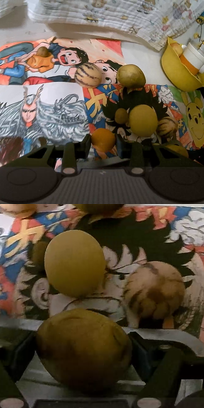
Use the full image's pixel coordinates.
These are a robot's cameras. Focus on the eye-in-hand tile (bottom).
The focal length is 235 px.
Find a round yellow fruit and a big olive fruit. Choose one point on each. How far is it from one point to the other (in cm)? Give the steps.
Round yellow fruit: at (74, 261), depth ~ 19.8 cm
Big olive fruit: at (83, 350), depth ~ 11.8 cm
Difference in the image plane ~ 5.2 cm
Depth difference = 19.8 - 11.8 = 8.0 cm
Total distance = sqrt(difference in the image plane**2 + depth difference**2) = sqrt(5.2**2 + 8.0**2) = 9.5 cm
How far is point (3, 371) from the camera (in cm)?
7.3
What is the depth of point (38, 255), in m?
0.260
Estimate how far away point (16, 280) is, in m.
0.251
